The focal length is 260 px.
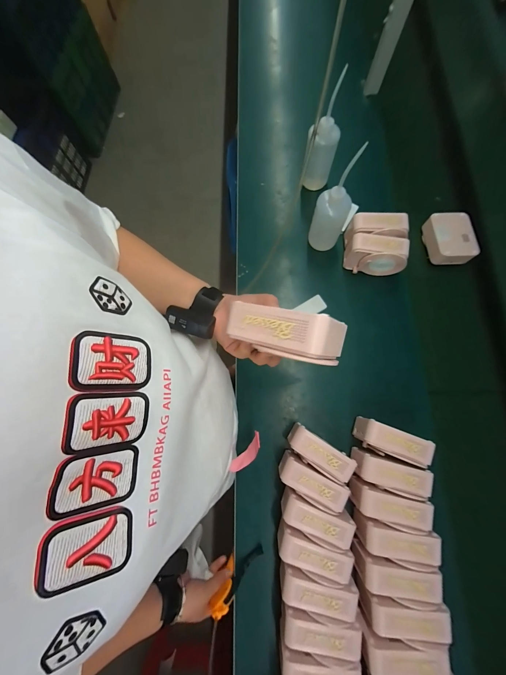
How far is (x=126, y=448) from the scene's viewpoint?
0.198 metres

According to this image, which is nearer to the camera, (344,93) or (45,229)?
(45,229)

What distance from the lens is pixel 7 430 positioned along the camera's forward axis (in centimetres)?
14.3

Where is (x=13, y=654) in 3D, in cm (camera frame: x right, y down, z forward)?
(-13.2, 17.5, 14.5)

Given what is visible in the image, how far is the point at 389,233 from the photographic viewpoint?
0.596 metres

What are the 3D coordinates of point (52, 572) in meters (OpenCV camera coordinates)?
(-0.122, 0.143, 0.159)

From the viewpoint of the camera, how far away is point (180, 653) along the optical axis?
1.077 metres

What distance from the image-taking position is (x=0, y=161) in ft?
0.598

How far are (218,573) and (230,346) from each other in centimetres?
46.6

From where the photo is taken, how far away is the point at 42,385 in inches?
6.18

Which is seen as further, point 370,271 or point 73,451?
point 370,271

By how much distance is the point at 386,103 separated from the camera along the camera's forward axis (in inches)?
31.51

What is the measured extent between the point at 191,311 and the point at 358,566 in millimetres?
547

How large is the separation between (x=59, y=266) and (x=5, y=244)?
2.8cm

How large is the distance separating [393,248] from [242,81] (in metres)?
0.909

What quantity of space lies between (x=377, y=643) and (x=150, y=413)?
1.862 feet

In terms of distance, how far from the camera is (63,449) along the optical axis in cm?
16.3

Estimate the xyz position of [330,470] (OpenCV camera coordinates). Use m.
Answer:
(0.144, 0.247, 0.485)

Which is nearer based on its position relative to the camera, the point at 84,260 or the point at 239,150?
the point at 84,260

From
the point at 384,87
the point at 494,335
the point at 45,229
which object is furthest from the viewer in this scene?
the point at 384,87

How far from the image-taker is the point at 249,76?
0.945 meters

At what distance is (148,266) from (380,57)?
2.924 ft

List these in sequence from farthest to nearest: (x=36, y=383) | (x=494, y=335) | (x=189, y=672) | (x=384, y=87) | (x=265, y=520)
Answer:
(x=189, y=672) > (x=384, y=87) > (x=494, y=335) > (x=265, y=520) > (x=36, y=383)
